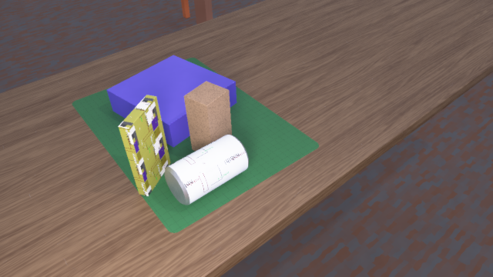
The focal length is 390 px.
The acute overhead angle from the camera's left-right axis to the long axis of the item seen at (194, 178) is 40°.
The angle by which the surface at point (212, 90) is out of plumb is 90°.
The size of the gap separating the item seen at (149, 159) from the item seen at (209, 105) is 2 inches.
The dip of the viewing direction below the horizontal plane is 40°.
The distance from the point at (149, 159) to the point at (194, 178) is 3 inches.
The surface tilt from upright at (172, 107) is 90°.
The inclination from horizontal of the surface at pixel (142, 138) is 90°.
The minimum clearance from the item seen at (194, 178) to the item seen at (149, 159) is 1 inch.
